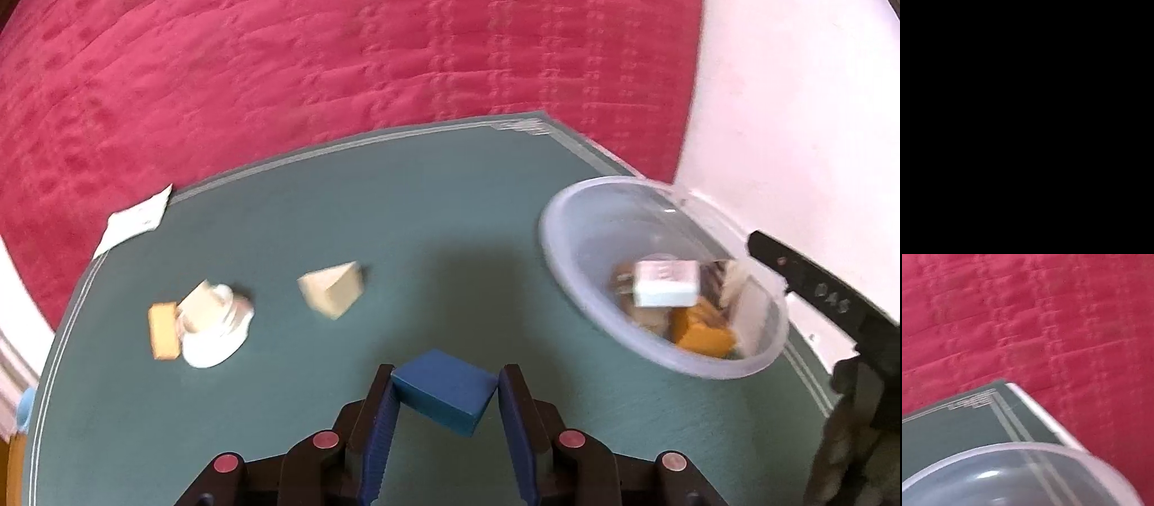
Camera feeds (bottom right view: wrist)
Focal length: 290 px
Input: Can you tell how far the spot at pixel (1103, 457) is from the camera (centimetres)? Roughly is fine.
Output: 72 cm
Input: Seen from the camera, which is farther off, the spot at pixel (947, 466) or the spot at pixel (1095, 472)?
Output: the spot at pixel (947, 466)
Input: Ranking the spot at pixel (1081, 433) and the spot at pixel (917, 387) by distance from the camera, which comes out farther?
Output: the spot at pixel (1081, 433)
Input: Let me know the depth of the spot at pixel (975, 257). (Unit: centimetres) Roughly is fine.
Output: 53 cm
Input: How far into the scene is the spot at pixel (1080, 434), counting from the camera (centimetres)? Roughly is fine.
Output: 68 cm
